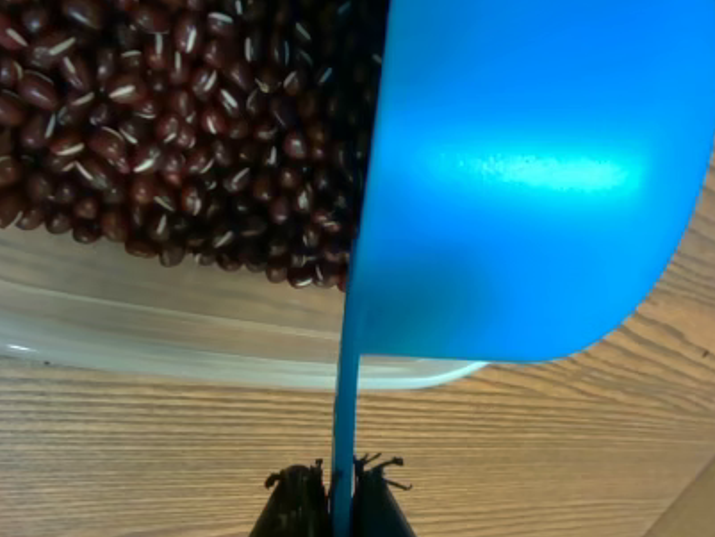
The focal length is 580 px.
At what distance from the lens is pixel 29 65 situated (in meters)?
0.10

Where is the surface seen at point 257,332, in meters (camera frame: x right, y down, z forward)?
(-0.037, 0.024, 0.213)

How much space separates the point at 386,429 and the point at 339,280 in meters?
0.15

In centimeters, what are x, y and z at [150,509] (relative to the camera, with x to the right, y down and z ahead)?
(-8.7, 10.1, 23.8)

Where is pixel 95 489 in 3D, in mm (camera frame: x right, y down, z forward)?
(-102, 86, 220)

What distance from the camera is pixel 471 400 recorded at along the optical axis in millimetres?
292

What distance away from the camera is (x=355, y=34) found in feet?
0.40

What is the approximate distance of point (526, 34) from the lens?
0.280 feet

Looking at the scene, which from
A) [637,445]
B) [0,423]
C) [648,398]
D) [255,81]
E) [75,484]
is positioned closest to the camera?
[255,81]

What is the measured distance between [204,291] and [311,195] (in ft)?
0.25

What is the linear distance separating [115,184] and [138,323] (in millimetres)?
86

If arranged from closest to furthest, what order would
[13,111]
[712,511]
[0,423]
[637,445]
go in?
[13,111] → [0,423] → [637,445] → [712,511]

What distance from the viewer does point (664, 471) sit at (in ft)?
1.50

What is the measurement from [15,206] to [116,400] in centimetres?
11.4

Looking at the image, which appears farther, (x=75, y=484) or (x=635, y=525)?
(x=635, y=525)

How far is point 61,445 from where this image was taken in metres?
0.20

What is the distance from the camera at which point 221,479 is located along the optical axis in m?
0.25

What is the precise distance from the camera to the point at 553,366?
30.8cm

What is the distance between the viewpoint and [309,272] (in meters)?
0.14

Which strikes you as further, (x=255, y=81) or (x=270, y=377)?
(x=270, y=377)

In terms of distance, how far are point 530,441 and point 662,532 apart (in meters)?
0.27

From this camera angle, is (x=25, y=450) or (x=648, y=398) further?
(x=648, y=398)

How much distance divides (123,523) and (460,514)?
0.20 meters
